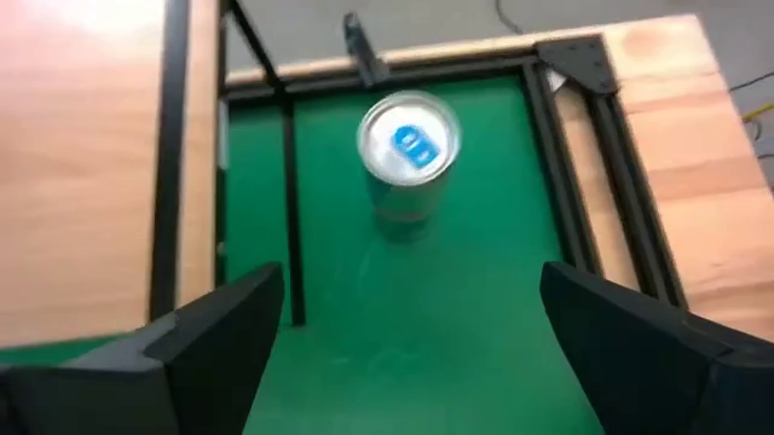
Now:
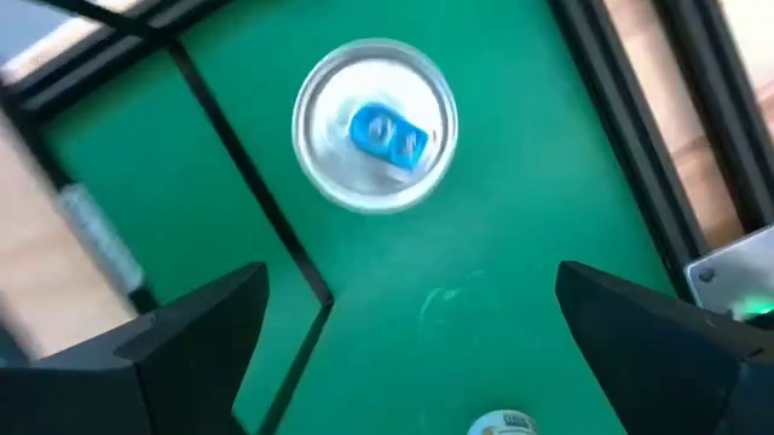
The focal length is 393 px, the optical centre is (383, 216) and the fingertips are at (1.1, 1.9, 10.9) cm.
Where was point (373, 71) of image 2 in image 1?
[413, 113]
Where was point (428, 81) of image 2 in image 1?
[443, 124]
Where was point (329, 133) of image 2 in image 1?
[380, 134]
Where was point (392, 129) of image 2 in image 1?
[417, 141]
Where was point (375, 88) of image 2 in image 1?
[413, 121]
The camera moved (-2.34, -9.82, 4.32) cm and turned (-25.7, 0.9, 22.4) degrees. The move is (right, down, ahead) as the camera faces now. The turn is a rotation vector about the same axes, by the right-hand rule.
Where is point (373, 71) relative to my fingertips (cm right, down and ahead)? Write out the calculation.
Match in image 1: (413, 113)
Lens distortion: small
Without the rotation = (413, 113) rotated by (25.7, -0.9, -22.4) degrees = (321, -117)
Disparity in y = -117 - 71 = -188 px
Pixels from centre = -117 - 216 = -333 px
Depth = (focal length · move down - pixels from centre · move ahead) / disparity = (393 · (-9.82) - (-333) · 4.32) / (-188) = (-3859.26 - (-1438.56)) / (-188) = -2420.7 / (-188) = 12.9 cm
Right of the camera = (x - centre x) · depth / focal length = (373 - 383) · 12.9 / 393 = -0.3 cm
Down from the camera = (y - centre y) · depth / focal length = (71 - 216) · 12.9 / 393 = -4.8 cm
From the fingertips = (right, down, depth) - fingertips = (-0.3, -4.8, 12.9) - (1.1, 1.9, 10.9) = (-1.4, -6.7, 2.0) cm
Would the fingertips close on that exact spot? no
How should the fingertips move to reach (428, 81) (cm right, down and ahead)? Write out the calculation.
Match in image 1: (443, 124)
Lens distortion: small
Without the rotation = (443, 124) rotated by (25.7, -0.9, -22.4) degrees = (361, -117)
Disparity in y = -117 - 81 = -198 px
Pixels from centre = -117 - 216 = -333 px
Depth = (focal length · move down - pixels from centre · move ahead) / disparity = (393 · (-9.82) - (-333) · 4.32) / (-198) = (-3859.26 - (-1438.56)) / (-198) = -2420.7 / (-198) = 12.2 cm
Right of the camera = (x - centre x) · depth / focal length = (428 - 383) · 12.2 / 393 = 1.4 cm
Down from the camera = (y - centre y) · depth / focal length = (81 - 216) · 12.2 / 393 = -4.2 cm
From the fingertips = (right, down, depth) - fingertips = (1.4, -4.2, 12.2) - (1.1, 1.9, 10.9) = (0.3, -6.1, 1.3) cm
Would the fingertips close on that exact spot? no
